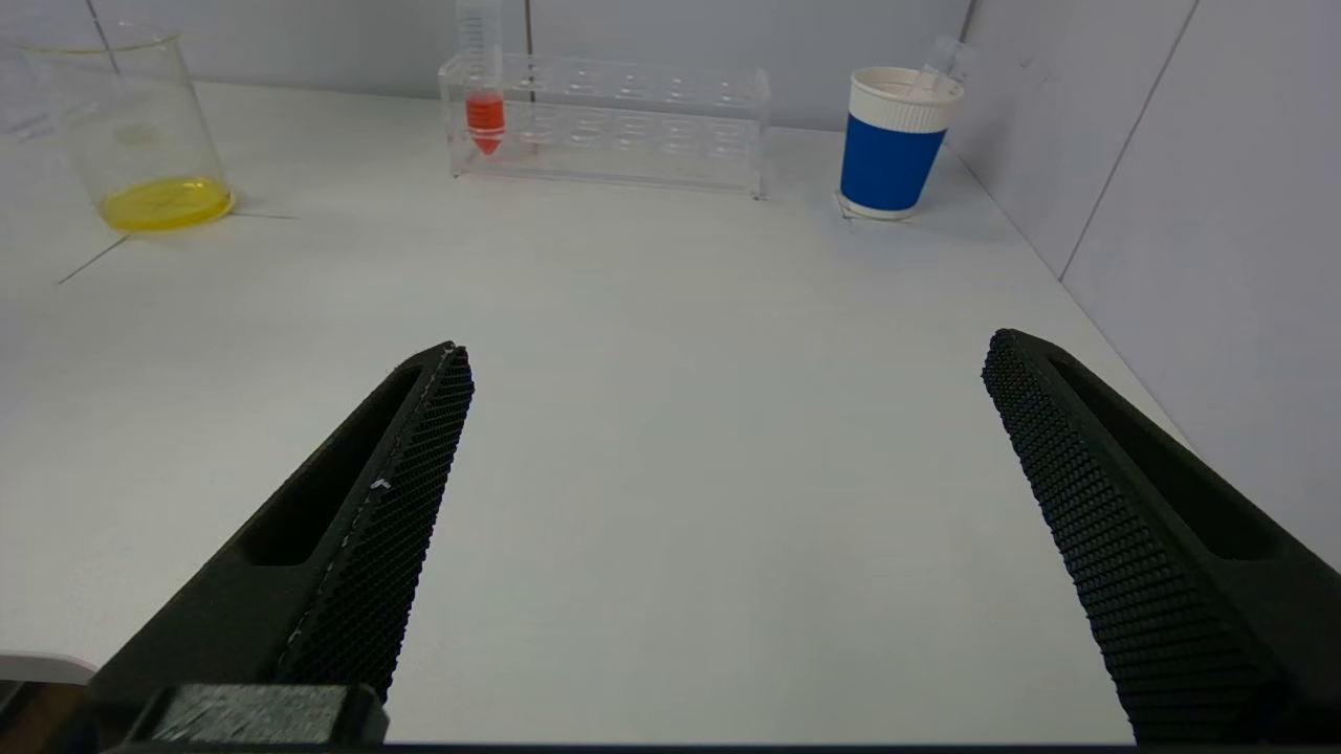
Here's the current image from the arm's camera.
Shove the test tube located at (486, 59) away from the blue paper cup located at (896, 122): does it go right or left in this picture? -> left
Copying the photo's arrangement of the test tube located at (486, 59) and the blue paper cup located at (896, 122) onto a shelf, which side would the blue paper cup located at (896, 122) occupy, left or right? -> right
